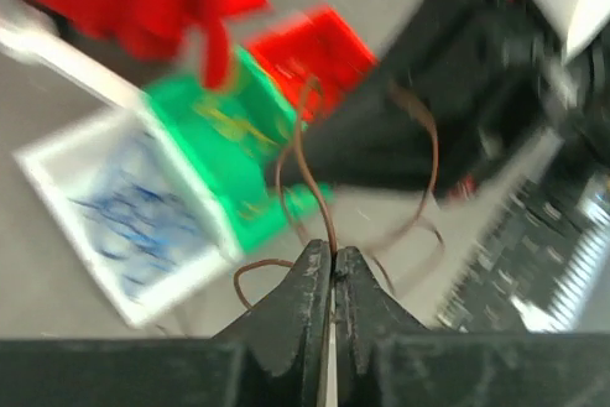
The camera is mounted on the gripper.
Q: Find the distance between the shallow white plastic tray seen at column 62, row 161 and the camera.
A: approx. 503 mm
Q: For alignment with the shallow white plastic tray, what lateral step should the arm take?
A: 257 mm left
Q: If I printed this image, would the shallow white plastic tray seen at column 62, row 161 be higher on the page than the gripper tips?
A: yes
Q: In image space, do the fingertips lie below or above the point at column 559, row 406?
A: above
